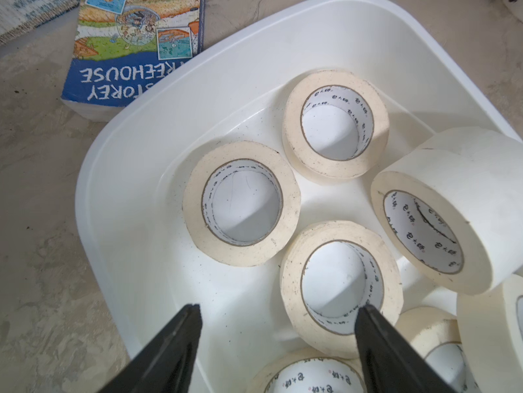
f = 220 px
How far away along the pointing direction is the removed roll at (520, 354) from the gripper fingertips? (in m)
Approximately 0.033 m.
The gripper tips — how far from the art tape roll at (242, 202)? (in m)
Distance is 0.162 m.
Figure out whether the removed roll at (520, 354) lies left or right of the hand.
Pretty sure it's right.
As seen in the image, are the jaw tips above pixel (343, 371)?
Yes.
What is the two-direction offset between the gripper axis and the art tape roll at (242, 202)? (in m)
It's 0.046 m to the left and 0.033 m down in the gripper's frame.
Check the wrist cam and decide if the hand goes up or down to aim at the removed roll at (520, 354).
Should be down.
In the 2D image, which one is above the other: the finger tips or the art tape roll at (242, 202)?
The art tape roll at (242, 202) appears above the finger tips in the 2D image.
